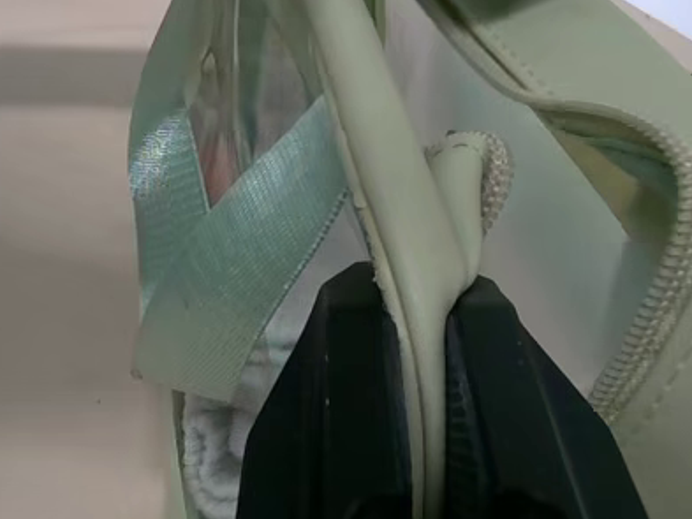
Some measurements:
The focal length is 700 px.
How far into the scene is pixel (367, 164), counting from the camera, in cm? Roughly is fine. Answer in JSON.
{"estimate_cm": 8}
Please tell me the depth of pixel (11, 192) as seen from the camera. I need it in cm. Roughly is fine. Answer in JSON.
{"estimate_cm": 28}
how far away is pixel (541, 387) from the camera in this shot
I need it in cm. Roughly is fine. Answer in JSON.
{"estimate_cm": 7}
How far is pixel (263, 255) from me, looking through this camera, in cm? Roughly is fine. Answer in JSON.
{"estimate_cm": 11}
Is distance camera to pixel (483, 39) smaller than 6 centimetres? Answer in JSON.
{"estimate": false}
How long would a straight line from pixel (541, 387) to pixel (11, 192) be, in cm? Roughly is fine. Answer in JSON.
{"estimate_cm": 27}
